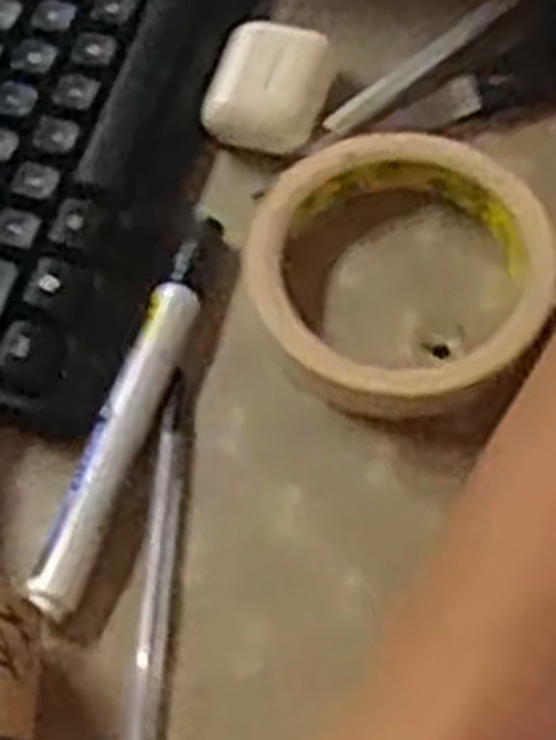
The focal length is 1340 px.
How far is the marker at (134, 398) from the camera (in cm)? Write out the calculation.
Opposite edges: (213, 220), (43, 618)
True size parallel to the image plane: about 13.5 cm
Apparent size = sqrt((213 - 43)^2 + (618 - 220)^2) = 433 px
Depth = focal length * true size / apparent size = 1340 * 13.5 / 433 = 41.8 cm
